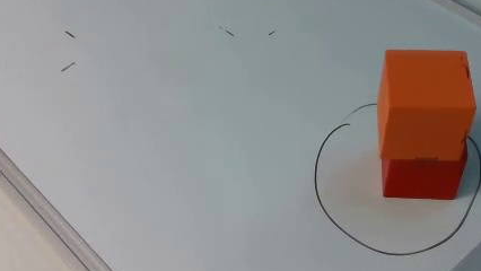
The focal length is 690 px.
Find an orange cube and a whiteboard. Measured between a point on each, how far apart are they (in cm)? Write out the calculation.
Orange cube: pixel (425, 102), depth: about 40.2 cm
Whiteboard: pixel (164, 45), depth: about 58.2 cm
Difference in the image plane: about 20.0 cm
Depth difference = 58.2 - 40.2 = 18.0 cm
Distance = sqrt(difference in the image plane^2 + depth difference^2) = sqrt(20.0^2 + 18.0^2) = 26.9 cm
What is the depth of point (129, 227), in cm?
46.3
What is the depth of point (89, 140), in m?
0.51
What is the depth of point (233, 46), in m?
0.58
